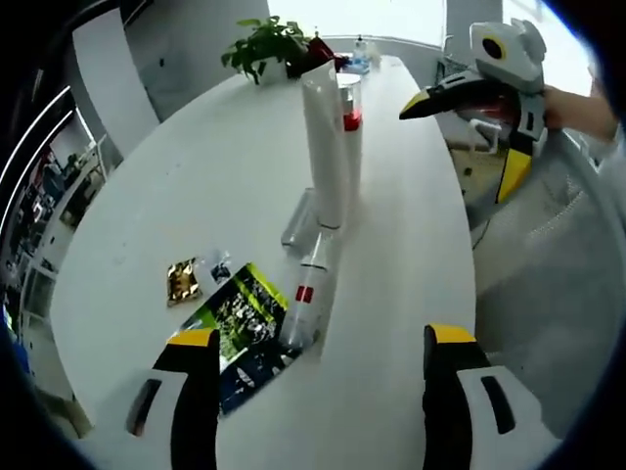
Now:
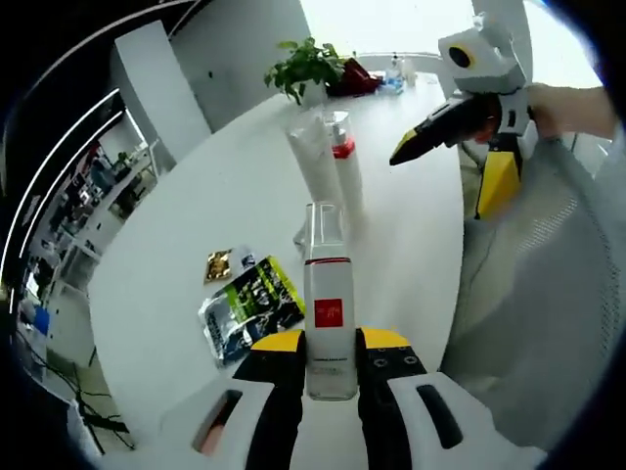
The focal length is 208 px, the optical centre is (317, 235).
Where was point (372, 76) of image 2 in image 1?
[337, 56]
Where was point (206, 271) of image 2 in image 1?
[168, 290]
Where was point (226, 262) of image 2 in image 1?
[191, 276]
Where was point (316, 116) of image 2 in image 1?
[329, 70]
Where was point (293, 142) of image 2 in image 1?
[308, 98]
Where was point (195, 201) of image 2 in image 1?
[145, 199]
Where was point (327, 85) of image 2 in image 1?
[288, 65]
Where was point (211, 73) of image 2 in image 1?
[163, 61]
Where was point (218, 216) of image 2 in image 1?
[174, 216]
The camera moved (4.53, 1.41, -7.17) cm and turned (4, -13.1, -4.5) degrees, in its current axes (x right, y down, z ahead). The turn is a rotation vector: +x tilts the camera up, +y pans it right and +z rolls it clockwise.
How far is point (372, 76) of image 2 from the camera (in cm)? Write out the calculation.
In image 1: (337, 56)
Lens distortion: too large to triangulate
Estimated depth ~ 76.3 cm
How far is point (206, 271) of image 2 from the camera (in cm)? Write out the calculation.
In image 1: (168, 290)
Lens distortion: too large to triangulate
Estimated depth ~ 34.3 cm
